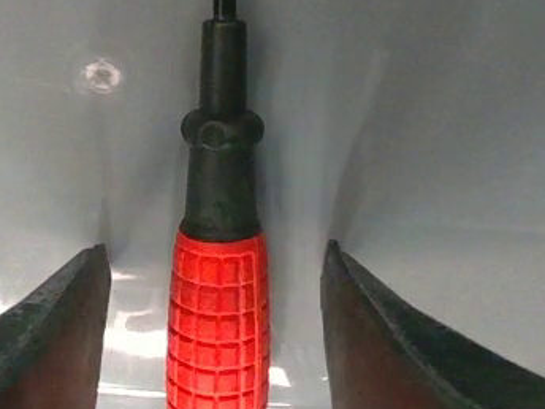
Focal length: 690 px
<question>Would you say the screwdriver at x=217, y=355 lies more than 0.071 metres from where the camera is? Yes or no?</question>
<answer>yes</answer>
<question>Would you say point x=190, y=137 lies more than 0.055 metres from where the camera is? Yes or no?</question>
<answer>yes</answer>
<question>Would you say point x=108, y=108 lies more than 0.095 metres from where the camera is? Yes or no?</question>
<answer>yes</answer>
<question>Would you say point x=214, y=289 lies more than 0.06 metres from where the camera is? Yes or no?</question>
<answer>yes</answer>
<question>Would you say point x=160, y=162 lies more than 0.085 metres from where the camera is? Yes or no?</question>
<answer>yes</answer>
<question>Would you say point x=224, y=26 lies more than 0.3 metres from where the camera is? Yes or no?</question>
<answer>no</answer>
